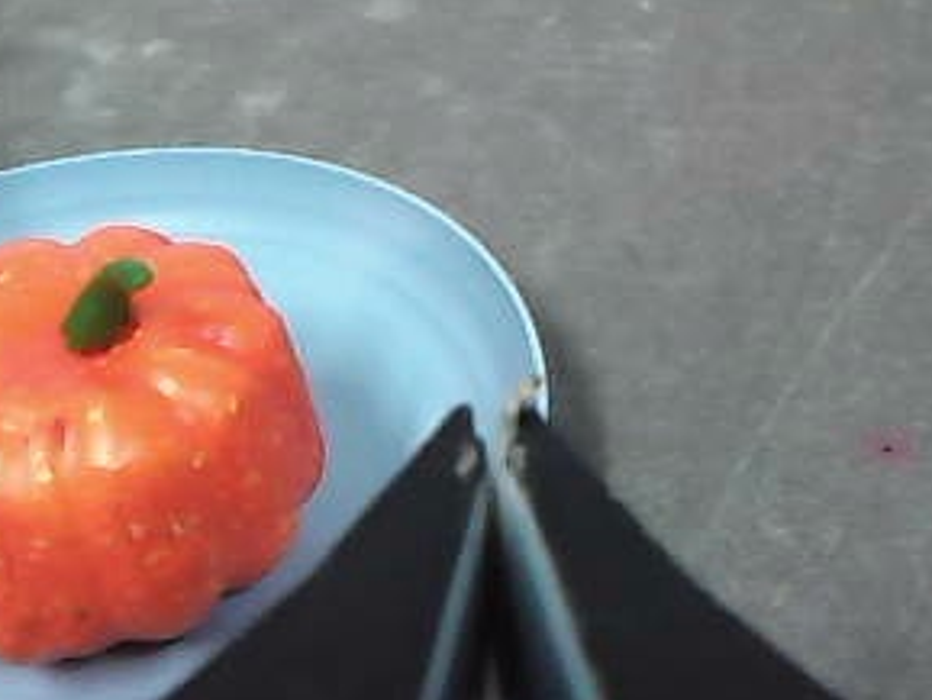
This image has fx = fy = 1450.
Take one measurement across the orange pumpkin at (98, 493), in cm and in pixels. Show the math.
Real size ≈ 7.5 cm
Edge pixels: (48, 238), (127, 637)
Apparent size = sqrt((127 - 48)^2 + (637 - 238)^2) = 407 px
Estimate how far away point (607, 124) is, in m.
0.40
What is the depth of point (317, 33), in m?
0.47
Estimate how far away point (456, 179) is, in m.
0.39
